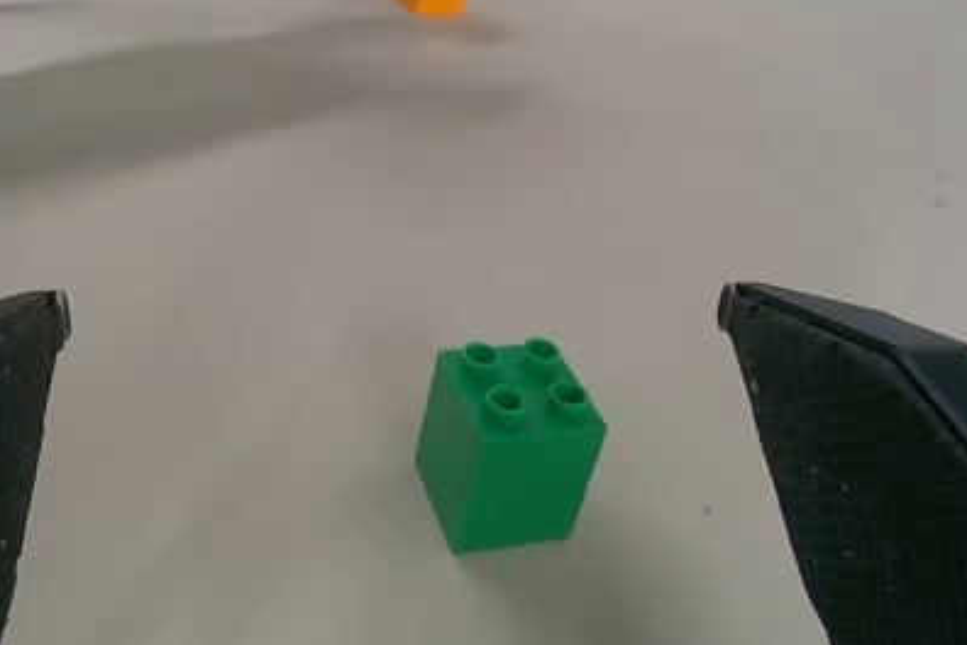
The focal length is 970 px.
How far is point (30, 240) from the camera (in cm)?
31.7
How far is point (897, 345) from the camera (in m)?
0.076
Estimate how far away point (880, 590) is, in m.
0.075
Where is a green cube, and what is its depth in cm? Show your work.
Pixel: (511, 443)
Edges: (502, 345), (518, 545)
Apparent span = √((518 − 502)² + (545 − 345)²) = 201 px
Physical span ≈ 4.8 cm
Depth = focal length × physical span / apparent span = 970 × 4.8 / 201 = 23.2 cm
